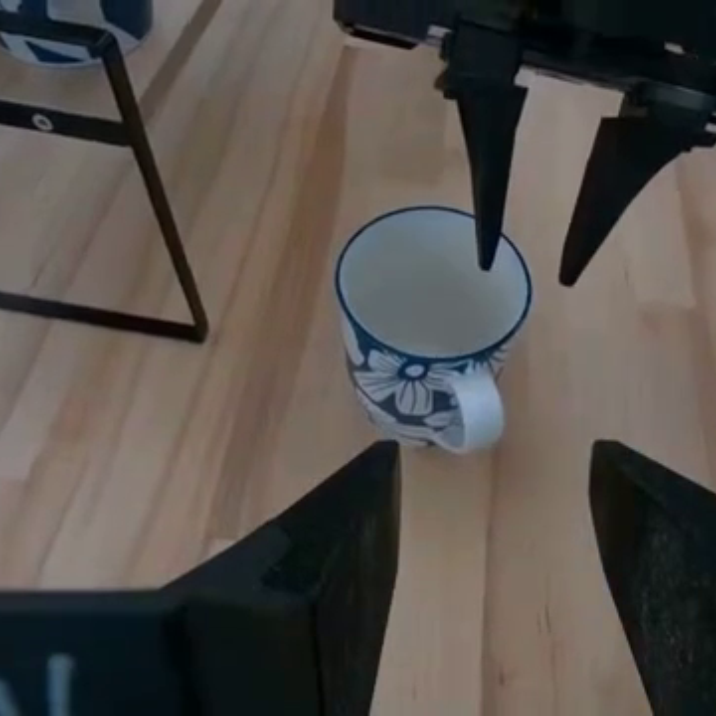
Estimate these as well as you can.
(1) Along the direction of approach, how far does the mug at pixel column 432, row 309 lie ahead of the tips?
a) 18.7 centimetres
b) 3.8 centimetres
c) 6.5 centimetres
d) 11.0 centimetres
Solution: a) 18.7 centimetres
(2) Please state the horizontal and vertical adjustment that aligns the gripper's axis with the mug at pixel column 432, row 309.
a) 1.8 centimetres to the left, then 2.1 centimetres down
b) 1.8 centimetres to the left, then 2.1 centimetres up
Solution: a) 1.8 centimetres to the left, then 2.1 centimetres down
